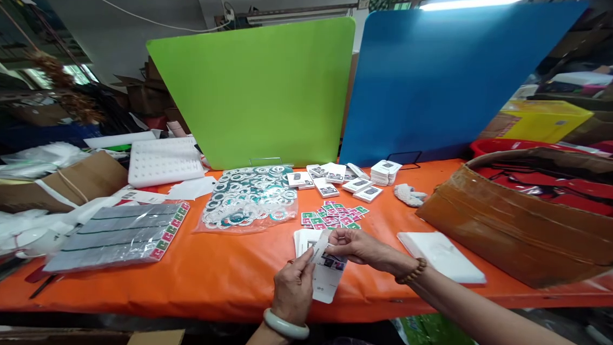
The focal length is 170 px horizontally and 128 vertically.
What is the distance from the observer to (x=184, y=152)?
80.6 cm

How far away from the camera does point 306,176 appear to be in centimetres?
72.1

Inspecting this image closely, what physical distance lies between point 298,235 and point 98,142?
44.79 inches

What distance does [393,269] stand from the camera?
10.22 inches

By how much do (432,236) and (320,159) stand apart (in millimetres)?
514

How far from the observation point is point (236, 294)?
33.6 cm

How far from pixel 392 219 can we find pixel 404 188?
0.162 m

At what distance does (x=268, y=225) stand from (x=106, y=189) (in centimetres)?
72.3

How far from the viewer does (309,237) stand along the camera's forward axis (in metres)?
0.436

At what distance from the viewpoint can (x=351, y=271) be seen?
15.73 inches

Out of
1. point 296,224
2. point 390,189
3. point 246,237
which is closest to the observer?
point 246,237

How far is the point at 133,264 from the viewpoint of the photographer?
0.375m

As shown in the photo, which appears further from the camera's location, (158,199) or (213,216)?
(158,199)

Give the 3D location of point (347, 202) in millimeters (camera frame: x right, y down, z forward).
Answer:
(138, 138, 617)

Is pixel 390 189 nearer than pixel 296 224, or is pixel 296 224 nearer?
pixel 296 224

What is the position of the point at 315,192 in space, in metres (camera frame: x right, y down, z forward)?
(0.029, 0.099, 0.661)

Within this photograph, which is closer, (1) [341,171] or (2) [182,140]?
(1) [341,171]

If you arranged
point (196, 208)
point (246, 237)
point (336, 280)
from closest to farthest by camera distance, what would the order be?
point (336, 280) → point (246, 237) → point (196, 208)

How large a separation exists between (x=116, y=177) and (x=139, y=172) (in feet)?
0.363

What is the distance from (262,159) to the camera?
785 mm

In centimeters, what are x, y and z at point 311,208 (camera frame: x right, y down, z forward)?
(1.4, 16.2, 57.9)

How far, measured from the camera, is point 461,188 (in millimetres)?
420

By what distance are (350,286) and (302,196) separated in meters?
0.357
